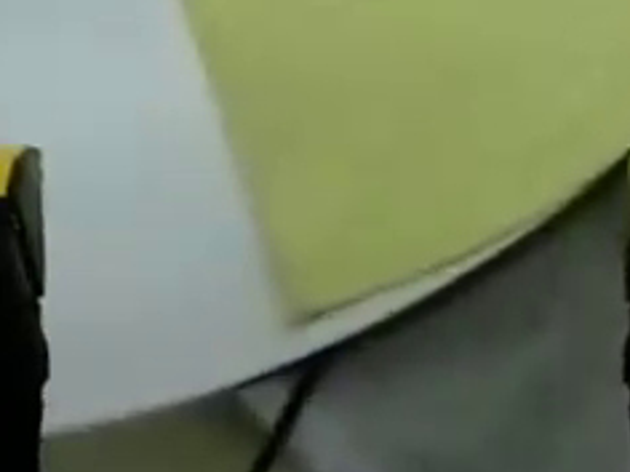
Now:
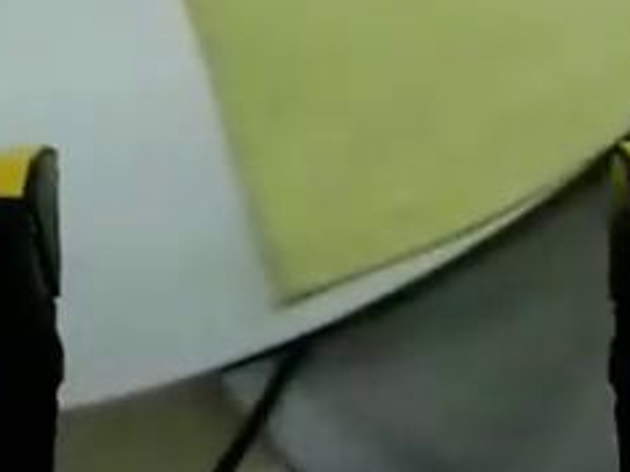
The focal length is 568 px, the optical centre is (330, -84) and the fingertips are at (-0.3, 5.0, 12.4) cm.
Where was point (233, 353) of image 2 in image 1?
[246, 371]
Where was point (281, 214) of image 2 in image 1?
[292, 240]
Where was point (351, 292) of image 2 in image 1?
[361, 311]
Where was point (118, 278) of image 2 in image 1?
[135, 303]
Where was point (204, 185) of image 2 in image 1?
[214, 213]
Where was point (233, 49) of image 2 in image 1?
[242, 87]
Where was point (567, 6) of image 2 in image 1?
[563, 39]
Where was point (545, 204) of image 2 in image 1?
[549, 223]
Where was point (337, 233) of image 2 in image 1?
[346, 257]
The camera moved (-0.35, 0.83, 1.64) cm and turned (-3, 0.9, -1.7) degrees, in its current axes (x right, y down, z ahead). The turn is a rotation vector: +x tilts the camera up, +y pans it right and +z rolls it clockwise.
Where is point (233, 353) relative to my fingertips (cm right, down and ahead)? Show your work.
In image 1: (246, 371)
Lens distortion: too large to triangulate
Depth ≈ 13.5 cm
Right of the camera ≈ -3.0 cm
Down from the camera ≈ 13.5 cm
Offset = (right, down, depth) - fingertips = (-3.0, 13.5, 13.5) - (-0.3, 5.0, 12.4) = (-2.7, 8.5, 1.1) cm
Between the fingers? no
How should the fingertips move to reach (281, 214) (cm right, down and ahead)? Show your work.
In image 1: (292, 240)
Lens distortion: too large to triangulate
Depth ≈ 17.1 cm
Right of the camera ≈ -1.6 cm
Down from the camera ≈ 10.0 cm
Offset = (right, down, depth) - fingertips = (-1.6, 10.0, 17.1) - (-0.3, 5.0, 12.4) = (-1.3, 5.0, 4.7) cm
Between the fingers? no
